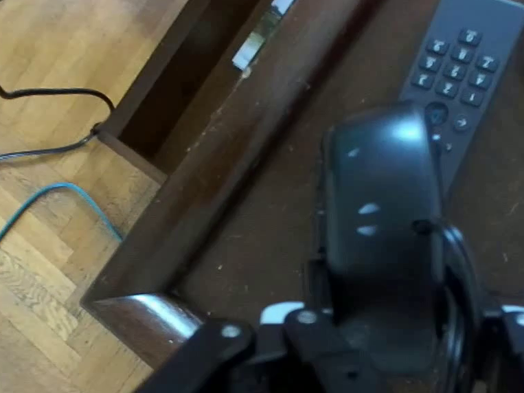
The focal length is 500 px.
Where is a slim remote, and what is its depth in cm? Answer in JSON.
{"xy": [478, 23], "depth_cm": 26.0}
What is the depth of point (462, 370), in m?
0.148
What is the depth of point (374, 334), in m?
0.172
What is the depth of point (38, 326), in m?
1.041
